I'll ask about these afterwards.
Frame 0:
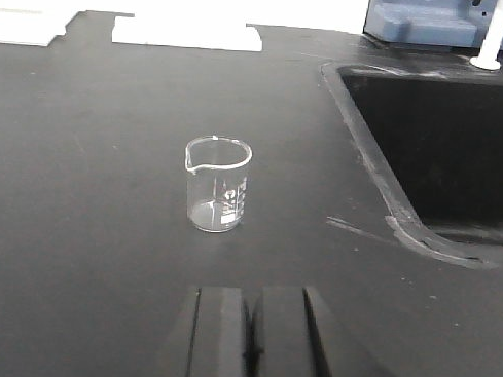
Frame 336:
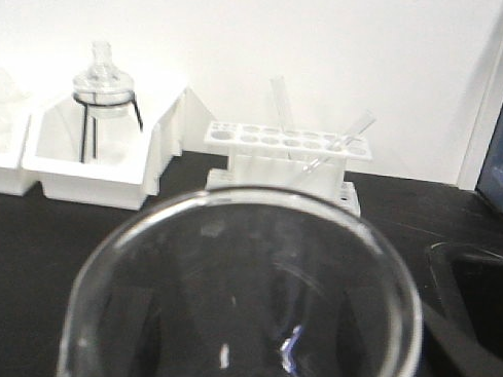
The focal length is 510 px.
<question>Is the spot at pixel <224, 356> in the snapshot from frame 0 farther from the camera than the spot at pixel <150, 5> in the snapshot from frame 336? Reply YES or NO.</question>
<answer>NO</answer>
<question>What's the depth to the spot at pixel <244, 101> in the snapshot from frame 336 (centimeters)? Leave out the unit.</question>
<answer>81.2</answer>
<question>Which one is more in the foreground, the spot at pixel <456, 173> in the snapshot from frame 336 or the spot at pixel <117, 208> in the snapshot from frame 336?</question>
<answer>spot at pixel <117, 208> in the snapshot from frame 336</answer>
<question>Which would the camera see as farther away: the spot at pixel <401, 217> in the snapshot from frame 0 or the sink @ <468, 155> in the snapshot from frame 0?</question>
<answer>sink @ <468, 155> in the snapshot from frame 0</answer>
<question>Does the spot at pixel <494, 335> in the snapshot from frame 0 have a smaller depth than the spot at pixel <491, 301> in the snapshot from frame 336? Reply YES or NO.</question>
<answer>YES</answer>
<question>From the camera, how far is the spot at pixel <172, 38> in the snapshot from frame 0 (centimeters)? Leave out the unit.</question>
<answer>75.8</answer>
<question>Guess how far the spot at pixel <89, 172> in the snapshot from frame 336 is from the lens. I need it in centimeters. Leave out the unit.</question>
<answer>64.0</answer>
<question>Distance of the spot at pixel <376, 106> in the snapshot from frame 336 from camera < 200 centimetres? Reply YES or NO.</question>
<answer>YES</answer>
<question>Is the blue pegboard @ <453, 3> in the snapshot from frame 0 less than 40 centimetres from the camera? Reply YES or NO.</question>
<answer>NO</answer>
